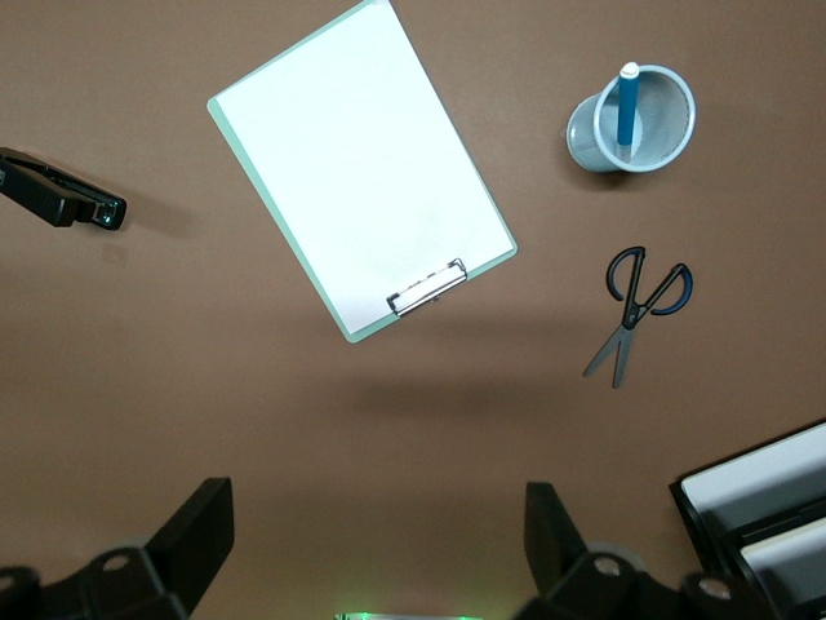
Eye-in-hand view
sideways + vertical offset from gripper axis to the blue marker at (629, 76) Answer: right by 19.1 cm, up by 22.5 cm
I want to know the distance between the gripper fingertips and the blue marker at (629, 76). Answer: ~40.3 cm
